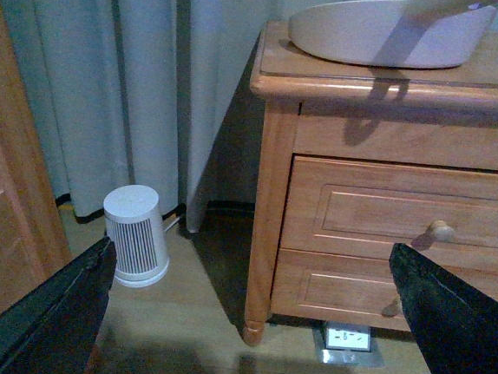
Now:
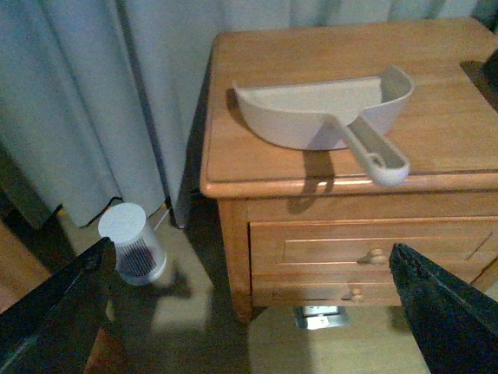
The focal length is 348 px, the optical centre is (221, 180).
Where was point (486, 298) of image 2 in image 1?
on the gripper
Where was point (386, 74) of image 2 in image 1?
hidden
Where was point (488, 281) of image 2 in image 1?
out of view
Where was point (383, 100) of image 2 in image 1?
hidden
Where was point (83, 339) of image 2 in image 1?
on the gripper
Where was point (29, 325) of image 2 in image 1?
on the gripper
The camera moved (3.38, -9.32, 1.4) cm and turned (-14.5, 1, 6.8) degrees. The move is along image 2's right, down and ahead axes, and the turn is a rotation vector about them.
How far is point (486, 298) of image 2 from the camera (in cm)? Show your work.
In image 1: it moves with the camera, so can't triangulate
Depth ~ 7.3 cm
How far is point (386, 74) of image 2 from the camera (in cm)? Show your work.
In image 1: hidden, so can't triangulate
Depth ~ 50.2 cm
